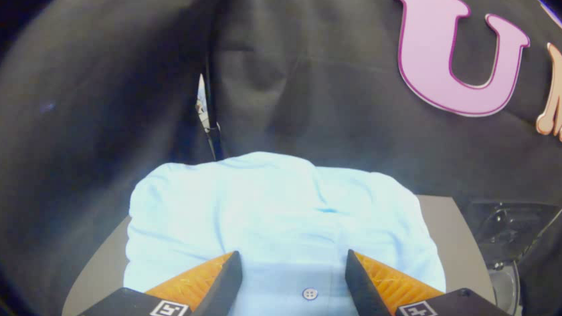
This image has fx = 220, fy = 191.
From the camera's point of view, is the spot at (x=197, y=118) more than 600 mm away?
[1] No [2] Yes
1
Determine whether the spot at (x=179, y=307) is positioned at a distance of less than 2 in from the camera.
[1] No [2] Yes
1
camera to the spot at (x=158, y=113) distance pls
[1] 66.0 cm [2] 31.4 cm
2
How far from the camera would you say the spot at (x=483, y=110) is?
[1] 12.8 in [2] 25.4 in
1
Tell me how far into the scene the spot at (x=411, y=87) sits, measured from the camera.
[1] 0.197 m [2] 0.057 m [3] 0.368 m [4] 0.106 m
3
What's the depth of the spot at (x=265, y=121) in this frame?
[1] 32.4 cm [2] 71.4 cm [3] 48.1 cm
3
